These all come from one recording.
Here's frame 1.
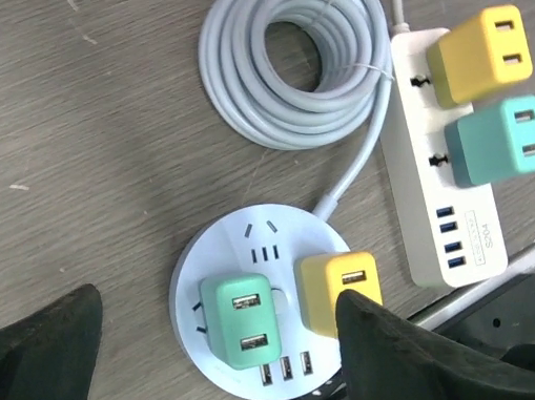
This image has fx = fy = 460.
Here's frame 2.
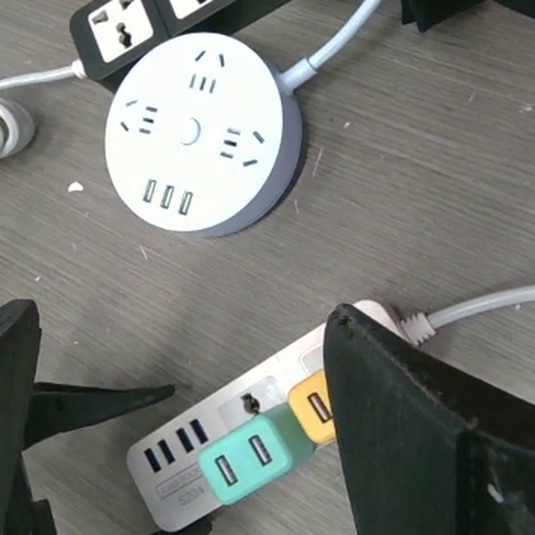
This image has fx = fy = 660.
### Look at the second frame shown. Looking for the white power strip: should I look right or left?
left

